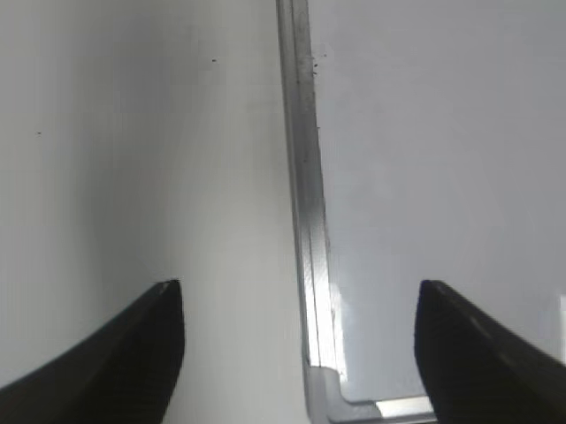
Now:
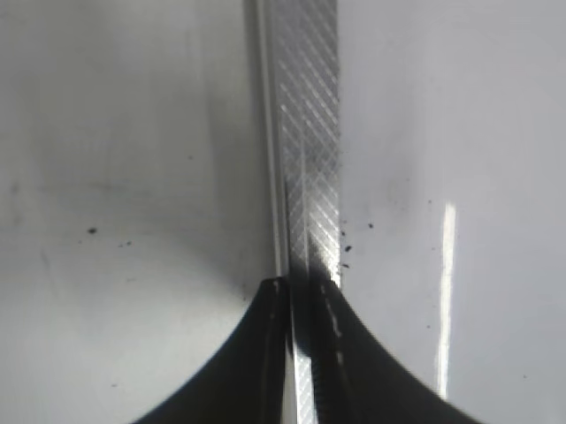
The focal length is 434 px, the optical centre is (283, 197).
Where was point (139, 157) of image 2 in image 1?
[219, 29]
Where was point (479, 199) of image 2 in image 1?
[374, 55]
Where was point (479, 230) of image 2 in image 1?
[377, 71]
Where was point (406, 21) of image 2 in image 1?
out of view
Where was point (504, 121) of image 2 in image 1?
[380, 17]
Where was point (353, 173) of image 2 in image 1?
[307, 38]
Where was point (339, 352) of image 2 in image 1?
on the gripper
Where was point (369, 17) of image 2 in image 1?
out of view
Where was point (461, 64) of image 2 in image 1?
out of view
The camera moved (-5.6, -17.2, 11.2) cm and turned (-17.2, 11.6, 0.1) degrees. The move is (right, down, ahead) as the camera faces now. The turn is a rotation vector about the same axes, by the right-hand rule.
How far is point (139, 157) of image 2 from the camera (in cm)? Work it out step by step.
Same point in image 1: (219, 29)
Lens distortion: small
Without the rotation = (219, 29) rotated by (17.2, -11.6, -0.1) degrees = (101, -164)
Disparity in y = -164 - 157 = -321 px
Pixels from centre = -164 - 197 = -361 px
Depth = (focal length × move down - pixels from centre × move ahead) / disparity = (434 × (-17.2) - (-361) × 11.2) / (-321) = (-7464.8 - (-4043.2)) / (-321) = -3421.6 / (-321) = 10.7 cm
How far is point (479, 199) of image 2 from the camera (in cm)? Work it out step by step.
Same point in image 1: (374, 55)
Lens distortion: small
Without the rotation = (374, 55) rotated by (17.2, -11.6, -0.1) degrees = (291, -105)
Disparity in y = -105 - 199 = -304 px
Pixels from centre = -105 - 197 = -302 px
Depth = (focal length × move down - pixels from centre × move ahead) / disparity = (434 × (-17.2) - (-302) × 11.2) / (-304) = (-7464.8 - (-3382.4)) / (-304) = -4082.4 / (-304) = 13.4 cm
